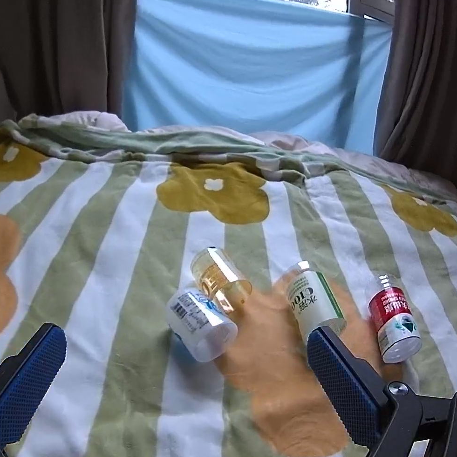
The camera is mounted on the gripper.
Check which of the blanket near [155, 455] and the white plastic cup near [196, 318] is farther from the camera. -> the white plastic cup
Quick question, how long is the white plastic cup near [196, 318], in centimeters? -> around 8.7 cm
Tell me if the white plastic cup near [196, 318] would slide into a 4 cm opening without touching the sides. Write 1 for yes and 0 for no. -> 0
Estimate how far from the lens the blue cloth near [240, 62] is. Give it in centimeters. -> around 90.2 cm
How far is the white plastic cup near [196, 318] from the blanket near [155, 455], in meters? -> around 0.153 m
